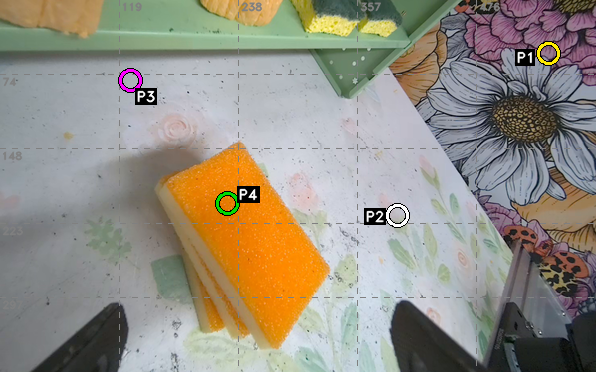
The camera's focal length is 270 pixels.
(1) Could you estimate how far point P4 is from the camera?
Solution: About 181 mm
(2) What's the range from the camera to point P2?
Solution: About 423 mm
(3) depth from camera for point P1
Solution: About 560 mm
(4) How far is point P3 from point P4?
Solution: About 166 mm
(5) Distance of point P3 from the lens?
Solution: About 238 mm
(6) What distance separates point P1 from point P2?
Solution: About 441 mm
